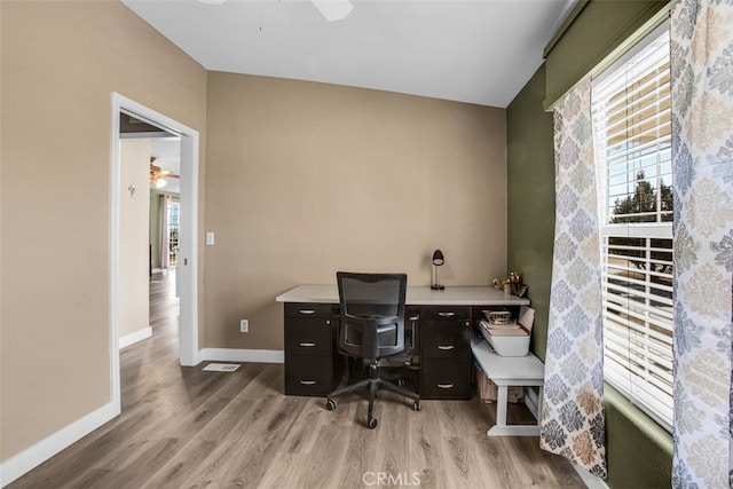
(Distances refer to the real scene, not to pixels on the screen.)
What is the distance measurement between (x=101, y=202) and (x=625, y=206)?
2970 millimetres

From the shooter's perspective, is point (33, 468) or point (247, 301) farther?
point (247, 301)

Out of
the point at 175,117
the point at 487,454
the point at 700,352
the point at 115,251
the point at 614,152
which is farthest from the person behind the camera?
the point at 175,117

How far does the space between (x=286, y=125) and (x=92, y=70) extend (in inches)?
58.0

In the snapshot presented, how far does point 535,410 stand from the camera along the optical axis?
2281 mm

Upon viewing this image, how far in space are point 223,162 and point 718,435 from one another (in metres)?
3.58

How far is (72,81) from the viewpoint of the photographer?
194 cm

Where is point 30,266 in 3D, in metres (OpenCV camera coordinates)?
(-1.79, 0.12, 1.75)

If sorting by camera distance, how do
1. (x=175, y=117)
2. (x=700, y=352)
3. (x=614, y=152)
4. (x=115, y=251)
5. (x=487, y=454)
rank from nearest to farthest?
1. (x=700, y=352)
2. (x=614, y=152)
3. (x=487, y=454)
4. (x=115, y=251)
5. (x=175, y=117)

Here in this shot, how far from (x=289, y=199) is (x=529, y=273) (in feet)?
7.25

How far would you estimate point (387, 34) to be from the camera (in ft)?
7.24

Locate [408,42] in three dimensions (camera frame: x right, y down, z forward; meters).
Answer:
(0.29, -1.38, 2.26)

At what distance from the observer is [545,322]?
2.23 m

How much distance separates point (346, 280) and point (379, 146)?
4.84ft

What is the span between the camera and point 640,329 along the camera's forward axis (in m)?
1.40

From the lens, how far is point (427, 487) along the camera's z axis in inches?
63.9

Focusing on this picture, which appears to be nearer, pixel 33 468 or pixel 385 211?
pixel 33 468

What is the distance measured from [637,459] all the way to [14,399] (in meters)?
2.92

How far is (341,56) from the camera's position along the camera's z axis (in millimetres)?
2600

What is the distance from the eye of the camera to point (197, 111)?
10.2 feet

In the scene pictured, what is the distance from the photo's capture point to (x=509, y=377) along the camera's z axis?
2041 millimetres

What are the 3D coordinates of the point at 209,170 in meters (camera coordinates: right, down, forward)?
(-1.55, -0.73, 3.24)

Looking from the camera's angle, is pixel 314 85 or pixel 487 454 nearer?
pixel 487 454
